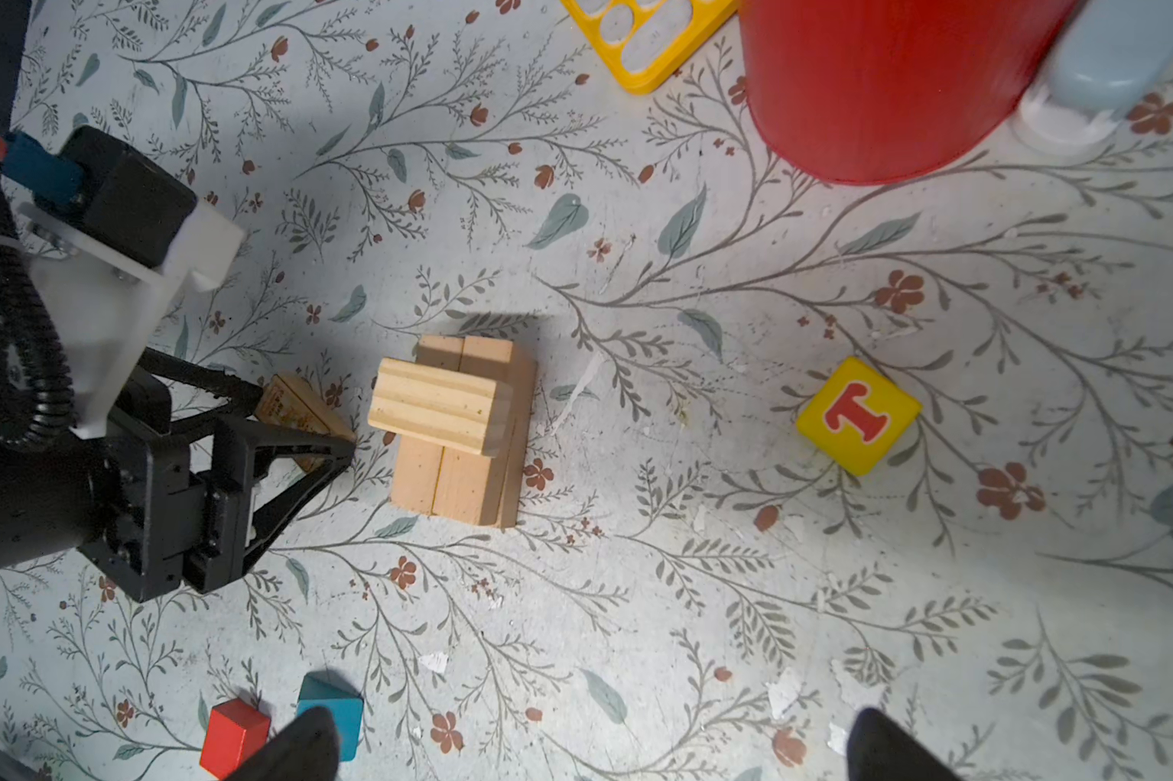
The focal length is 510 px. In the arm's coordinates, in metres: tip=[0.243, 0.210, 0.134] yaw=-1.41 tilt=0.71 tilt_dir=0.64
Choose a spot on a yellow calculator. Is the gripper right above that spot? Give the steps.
Yellow calculator: at (643, 31)
Going straight down, the gripper lands at: (701, 621)
Error right in the image ~ -0.014 m
Error up in the image ~ 0.240 m
Image right, in the arm's axes = (cos(yaw), sin(yaw)) = (cos(-1.41), sin(-1.41)) = (0.160, -0.987)
Image up, in the arm's axes = (-sin(yaw), cos(yaw)) = (0.987, 0.160)
Move = error right * image right + error up * image up = -0.014 * (0.160, -0.987) + 0.240 * (0.987, 0.160) = (0.235, 0.052) m
New position = tip + move = (0.243, 0.210) + (0.235, 0.052) = (0.478, 0.262) m
Distance to move = sqrt(0.235**2 + 0.052**2) = 0.241 m
Lined up (within 0.02 m)? 0.241 >= 0.02, so no
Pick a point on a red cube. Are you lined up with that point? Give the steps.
Red cube: at (235, 723)
Going straight down, the gripper lands at: (701, 621)
Error right in the image ~ -0.247 m
Error up in the image ~ -0.061 m
Image right, in the arm's axes = (cos(yaw), sin(yaw)) = (cos(-1.41), sin(-1.41)) = (0.160, -0.987)
Image up, in the arm's axes = (-sin(yaw), cos(yaw)) = (0.987, 0.160)
Move = error right * image right + error up * image up = -0.247 * (0.160, -0.987) + (-0.061) * (0.987, 0.160) = (-0.100, 0.234) m
New position = tip + move = (0.243, 0.210) + (-0.100, 0.234) = (0.143, 0.444) m
Distance to move = sqrt((-0.100)**2 + 0.234**2) = 0.254 m
Lined up (within 0.02 m)? 0.254 >= 0.02, so no
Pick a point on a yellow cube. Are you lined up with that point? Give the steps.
Yellow cube: at (862, 410)
Going straight down, the gripper lands at: (701, 621)
Error right in the image ~ 0.061 m
Error up in the image ~ 0.072 m
Image right, in the arm's axes = (cos(yaw), sin(yaw)) = (cos(-1.41), sin(-1.41)) = (0.160, -0.987)
Image up, in the arm's axes = (-sin(yaw), cos(yaw)) = (0.987, 0.160)
Move = error right * image right + error up * image up = 0.061 * (0.160, -0.987) + 0.072 * (0.987, 0.160) = (0.081, -0.049) m
New position = tip + move = (0.243, 0.210) + (0.081, -0.049) = (0.324, 0.161) m
Distance to move = sqrt(0.081**2 + (-0.049)**2) = 0.095 m
Lined up (within 0.02 m)? 0.095 >= 0.02, so no
